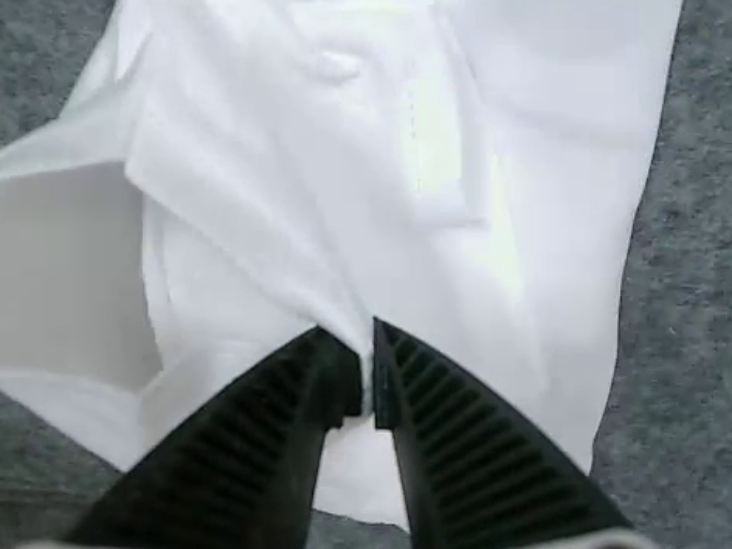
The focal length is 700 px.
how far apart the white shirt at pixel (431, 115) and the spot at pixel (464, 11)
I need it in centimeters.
2 centimetres.

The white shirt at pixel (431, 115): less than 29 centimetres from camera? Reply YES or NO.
YES.

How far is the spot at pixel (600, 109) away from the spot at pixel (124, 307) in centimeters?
12 centimetres.

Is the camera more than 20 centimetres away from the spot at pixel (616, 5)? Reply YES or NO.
NO.

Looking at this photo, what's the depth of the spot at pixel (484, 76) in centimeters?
15 centimetres.

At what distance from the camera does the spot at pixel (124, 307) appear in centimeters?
17 centimetres.

